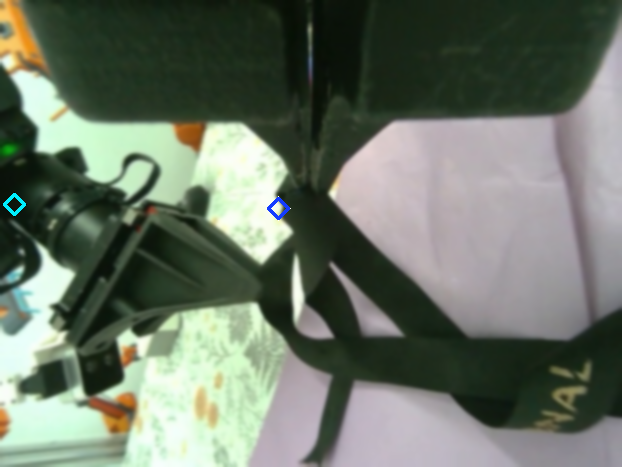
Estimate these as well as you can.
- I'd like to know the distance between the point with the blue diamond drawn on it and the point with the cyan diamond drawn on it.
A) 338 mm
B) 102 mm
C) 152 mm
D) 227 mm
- D
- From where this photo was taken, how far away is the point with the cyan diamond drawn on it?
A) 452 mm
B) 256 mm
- B
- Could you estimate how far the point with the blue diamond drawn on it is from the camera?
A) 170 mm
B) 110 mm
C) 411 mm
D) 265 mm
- C
